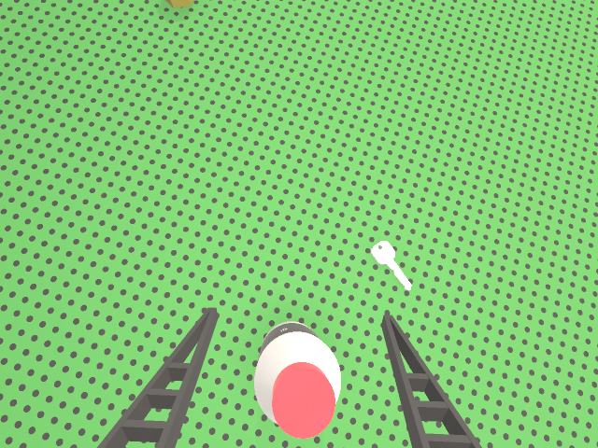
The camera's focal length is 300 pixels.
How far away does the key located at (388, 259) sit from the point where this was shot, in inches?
11.0 in
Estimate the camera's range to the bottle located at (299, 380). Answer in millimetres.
143 mm
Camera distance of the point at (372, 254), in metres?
0.281 m
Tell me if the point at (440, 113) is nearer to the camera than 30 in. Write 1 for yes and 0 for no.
1
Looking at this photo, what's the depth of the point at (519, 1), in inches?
14.5 in
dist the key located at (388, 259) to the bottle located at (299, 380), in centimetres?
16.4 cm
